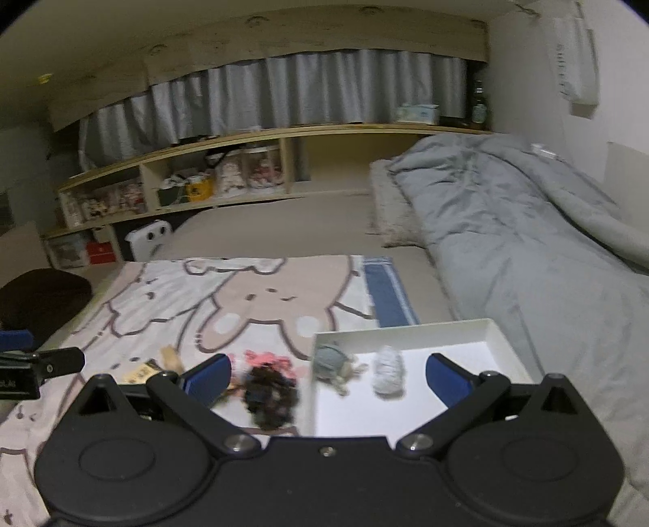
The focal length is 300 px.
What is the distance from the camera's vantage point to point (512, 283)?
49.0 centimetres

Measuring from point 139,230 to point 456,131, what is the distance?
1.439 meters

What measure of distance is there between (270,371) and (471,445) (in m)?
0.368

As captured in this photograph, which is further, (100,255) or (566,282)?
(100,255)

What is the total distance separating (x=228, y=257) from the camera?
856 millimetres

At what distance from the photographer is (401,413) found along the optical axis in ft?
1.289

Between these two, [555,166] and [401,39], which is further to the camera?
[401,39]

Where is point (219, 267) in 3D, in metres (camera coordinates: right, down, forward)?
(-0.306, -0.038, 0.779)

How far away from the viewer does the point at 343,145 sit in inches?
53.87

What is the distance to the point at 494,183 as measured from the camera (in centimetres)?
72.2

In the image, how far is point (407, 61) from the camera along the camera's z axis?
1.155 meters

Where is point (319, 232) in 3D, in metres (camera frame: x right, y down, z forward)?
(-0.044, -0.161, 0.988)

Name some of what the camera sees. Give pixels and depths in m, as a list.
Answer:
- grey knitted toy (330, 359): 0.435 m
- white tray (498, 345): 0.450 m

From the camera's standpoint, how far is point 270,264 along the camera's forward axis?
77.7cm

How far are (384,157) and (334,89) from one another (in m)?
0.430

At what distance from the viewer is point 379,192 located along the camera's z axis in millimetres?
983

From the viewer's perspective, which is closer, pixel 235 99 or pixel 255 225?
pixel 255 225

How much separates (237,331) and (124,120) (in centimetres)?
163.8
